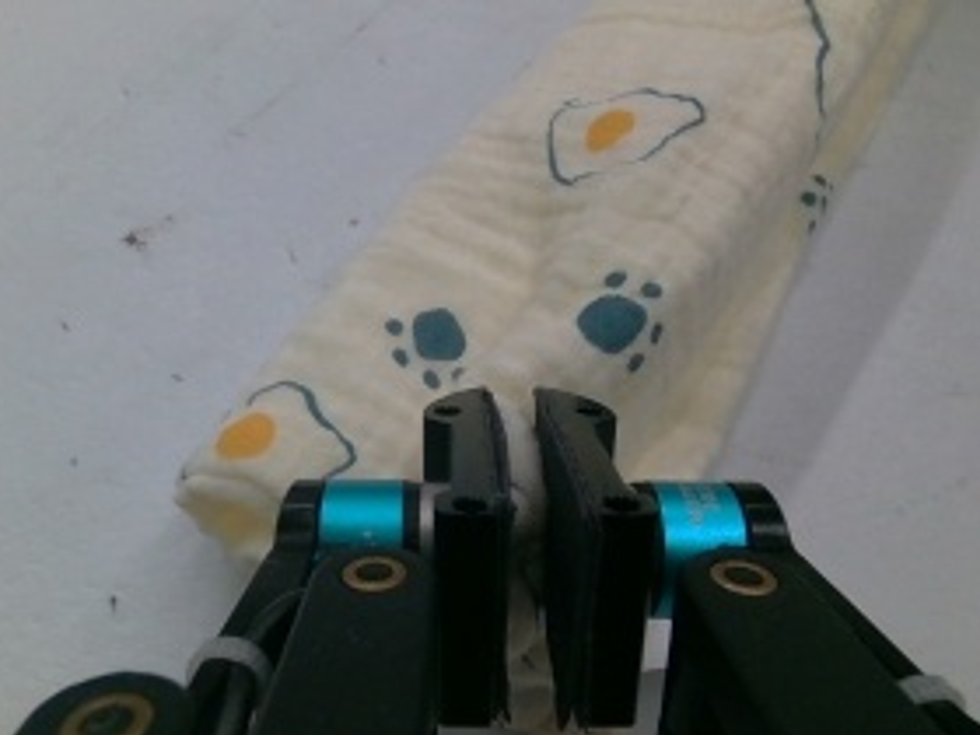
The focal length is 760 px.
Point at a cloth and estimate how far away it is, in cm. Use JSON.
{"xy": [579, 264], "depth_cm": 12.9}
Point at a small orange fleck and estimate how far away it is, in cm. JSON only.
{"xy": [250, 432], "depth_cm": 11.8}
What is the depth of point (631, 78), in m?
0.165
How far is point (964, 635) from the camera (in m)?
0.125
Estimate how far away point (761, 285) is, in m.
0.158
